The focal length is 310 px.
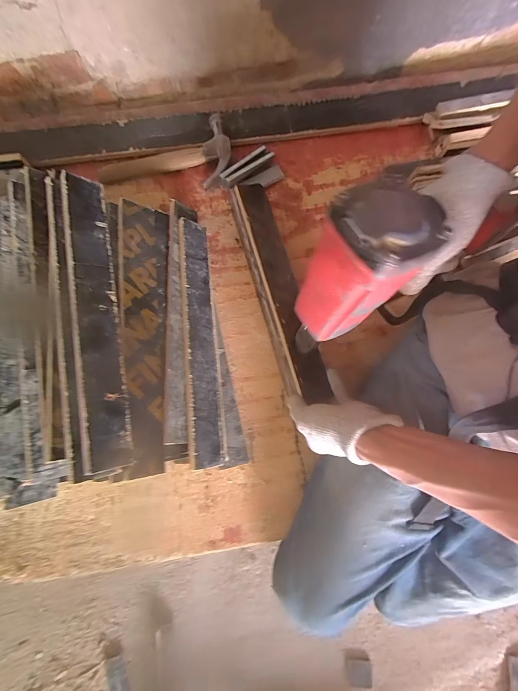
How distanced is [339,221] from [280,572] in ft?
1.525

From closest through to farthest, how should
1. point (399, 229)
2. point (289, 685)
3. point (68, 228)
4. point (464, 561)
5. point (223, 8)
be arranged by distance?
point (399, 229)
point (68, 228)
point (464, 561)
point (223, 8)
point (289, 685)

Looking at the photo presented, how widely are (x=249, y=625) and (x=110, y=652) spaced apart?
1.394 feet

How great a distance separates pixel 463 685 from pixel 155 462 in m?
1.353

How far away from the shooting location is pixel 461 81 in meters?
0.656

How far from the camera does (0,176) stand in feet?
1.777

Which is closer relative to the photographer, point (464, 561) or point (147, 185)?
point (464, 561)

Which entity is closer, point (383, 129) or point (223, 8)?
point (223, 8)

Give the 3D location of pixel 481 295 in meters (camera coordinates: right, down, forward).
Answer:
(0.255, -0.057, 0.360)

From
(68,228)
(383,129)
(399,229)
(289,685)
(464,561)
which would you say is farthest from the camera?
(289,685)

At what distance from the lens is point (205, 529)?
464 mm

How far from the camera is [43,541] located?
1.488ft

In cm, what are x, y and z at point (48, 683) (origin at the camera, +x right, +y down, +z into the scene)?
(-62.5, 100.1, 93.3)

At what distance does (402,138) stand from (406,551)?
72.4 cm

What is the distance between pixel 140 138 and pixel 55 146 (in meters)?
0.147

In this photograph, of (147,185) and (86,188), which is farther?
(147,185)

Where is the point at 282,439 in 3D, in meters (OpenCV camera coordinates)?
(0.037, 0.147, 0.494)

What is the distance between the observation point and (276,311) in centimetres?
47.0

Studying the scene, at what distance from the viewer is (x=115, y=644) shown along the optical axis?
0.963m

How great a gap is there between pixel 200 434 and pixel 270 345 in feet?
0.596

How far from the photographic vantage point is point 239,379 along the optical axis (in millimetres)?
509

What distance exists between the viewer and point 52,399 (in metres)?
0.344

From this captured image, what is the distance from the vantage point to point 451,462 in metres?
0.293
